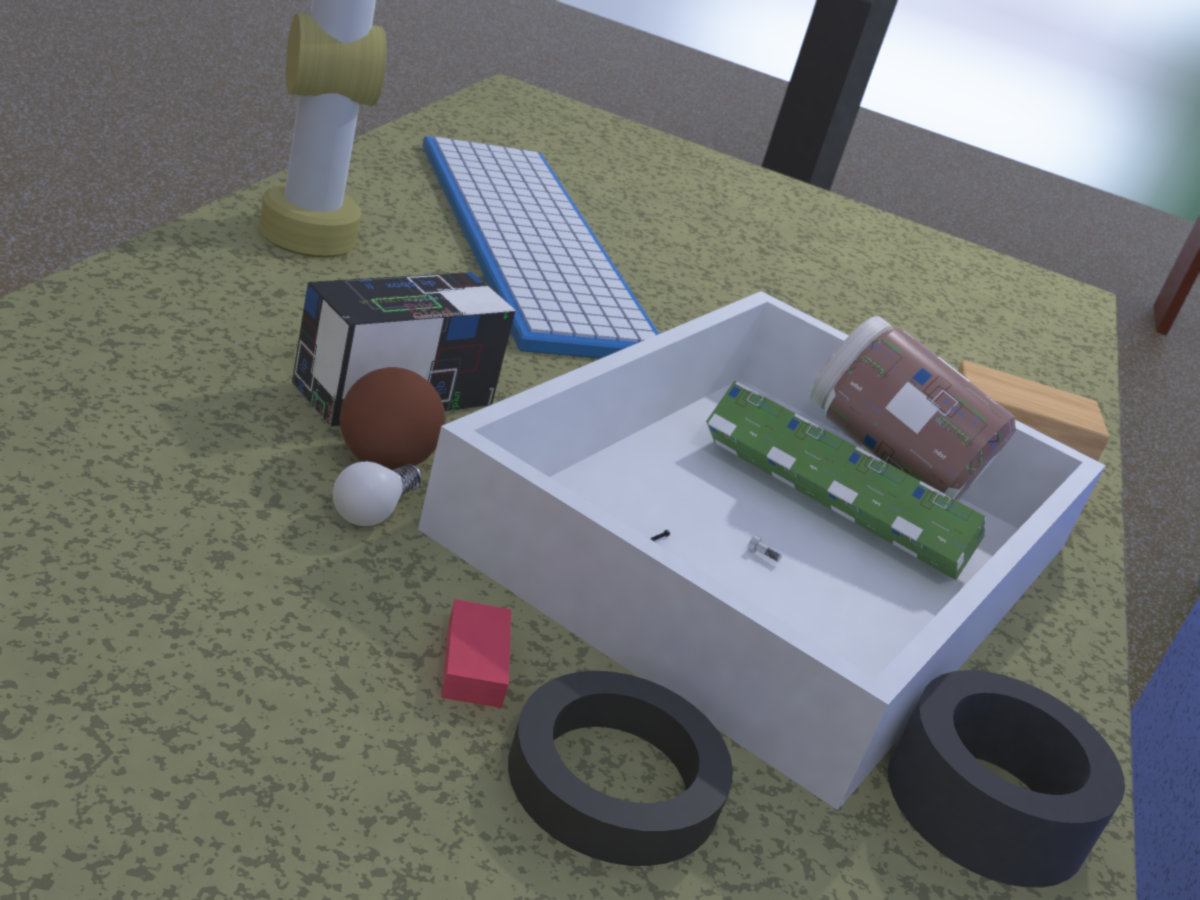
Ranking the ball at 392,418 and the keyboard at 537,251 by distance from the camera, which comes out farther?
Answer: keyboard
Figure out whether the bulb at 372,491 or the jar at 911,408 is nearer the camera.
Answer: bulb
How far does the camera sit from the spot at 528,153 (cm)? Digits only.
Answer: 142.8
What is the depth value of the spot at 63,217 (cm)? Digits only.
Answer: 268.9
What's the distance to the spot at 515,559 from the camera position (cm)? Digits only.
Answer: 79.1
